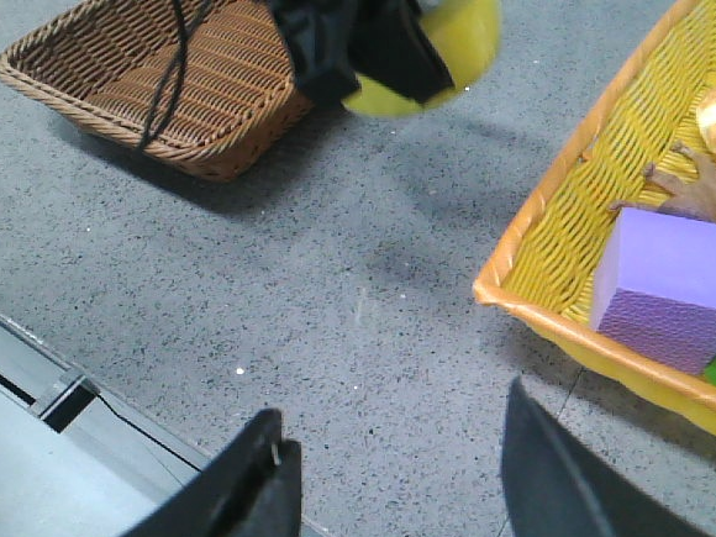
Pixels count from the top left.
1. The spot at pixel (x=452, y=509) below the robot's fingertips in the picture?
Yes
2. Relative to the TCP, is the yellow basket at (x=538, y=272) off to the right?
Yes
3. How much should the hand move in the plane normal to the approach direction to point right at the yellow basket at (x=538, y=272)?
8.2 cm to the right and 4.4 cm down
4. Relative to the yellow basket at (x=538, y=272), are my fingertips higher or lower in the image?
Lower
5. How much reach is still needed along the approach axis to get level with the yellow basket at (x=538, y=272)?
~22.5 cm
